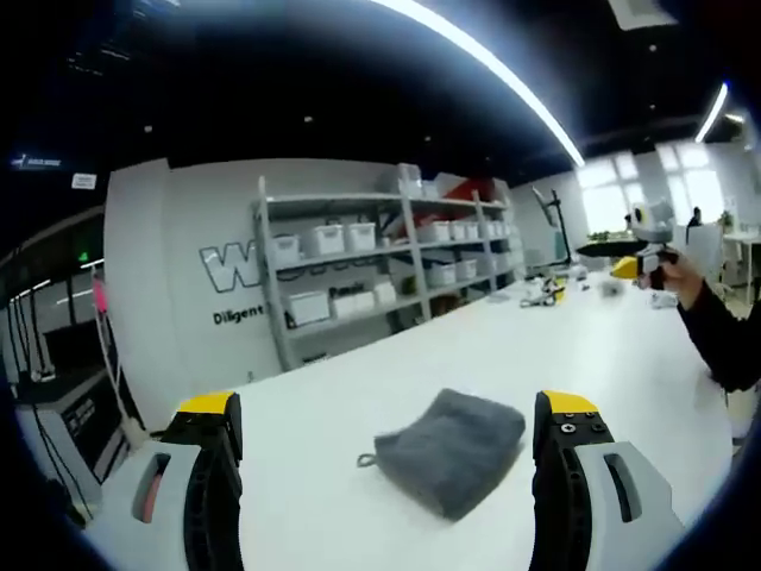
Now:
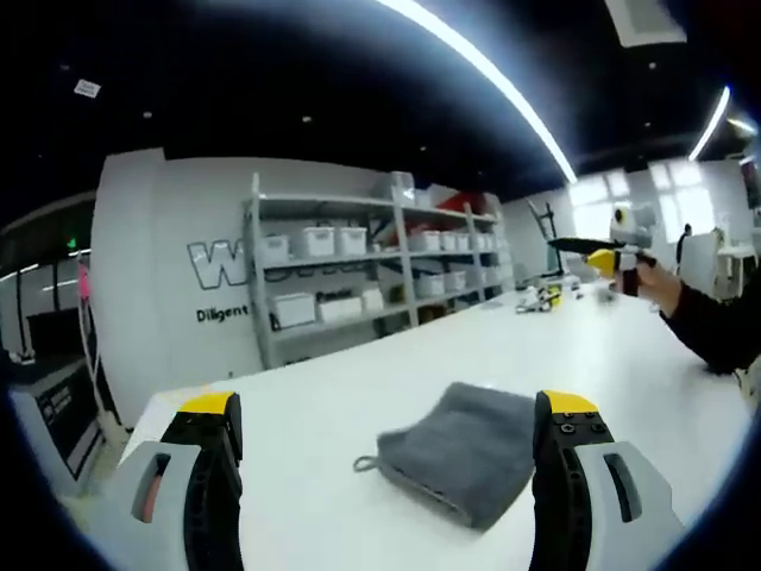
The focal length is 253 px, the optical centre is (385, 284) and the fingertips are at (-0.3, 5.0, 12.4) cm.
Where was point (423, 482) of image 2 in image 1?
[412, 479]
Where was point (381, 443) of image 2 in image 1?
[377, 444]
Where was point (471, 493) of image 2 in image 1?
[446, 487]
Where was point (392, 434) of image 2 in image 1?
[387, 437]
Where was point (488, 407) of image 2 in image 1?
[471, 413]
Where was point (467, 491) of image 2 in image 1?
[442, 487]
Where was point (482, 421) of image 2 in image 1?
[465, 426]
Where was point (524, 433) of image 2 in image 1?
[500, 436]
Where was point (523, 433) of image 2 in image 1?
[499, 436]
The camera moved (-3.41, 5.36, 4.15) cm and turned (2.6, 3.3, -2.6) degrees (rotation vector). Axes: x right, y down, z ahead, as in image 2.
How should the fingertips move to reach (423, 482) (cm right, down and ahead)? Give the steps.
Match in image 1: (412, 479)
Lens distortion: too large to triangulate
Estimated depth ~ 19.5 cm
Right of the camera ~ 3.9 cm
Down from the camera ~ 19.9 cm
Offset = (right, down, depth) - fingertips = (3.9, 19.9, 19.5) - (-0.3, 5.0, 12.4) = (4.2, 14.9, 7.1) cm
Between the fingers? no
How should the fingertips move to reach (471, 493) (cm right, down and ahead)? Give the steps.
Match in image 1: (446, 487)
Lens distortion: too large to triangulate
Estimated depth ~ 16.4 cm
Right of the camera ~ 8.0 cm
Down from the camera ~ 19.4 cm
Offset = (right, down, depth) - fingertips = (8.0, 19.4, 16.4) - (-0.3, 5.0, 12.4) = (8.3, 14.4, 4.0) cm
Between the fingers? no
